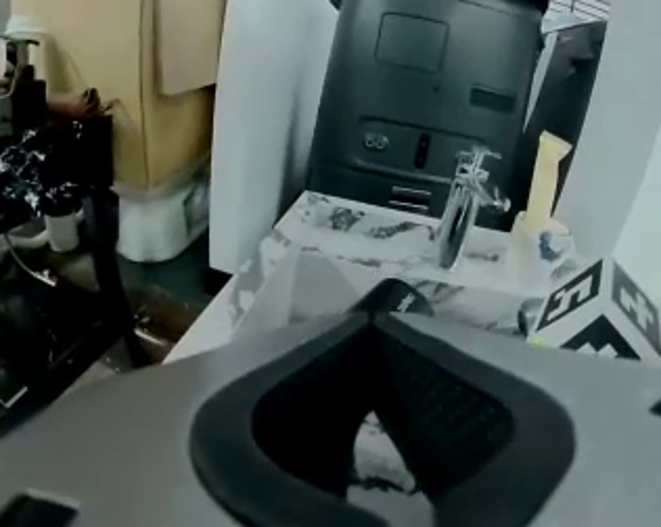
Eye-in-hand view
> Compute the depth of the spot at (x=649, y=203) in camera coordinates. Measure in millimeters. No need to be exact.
376
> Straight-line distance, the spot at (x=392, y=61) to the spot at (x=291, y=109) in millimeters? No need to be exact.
413
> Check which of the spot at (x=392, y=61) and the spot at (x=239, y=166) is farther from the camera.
spot at (x=239, y=166)
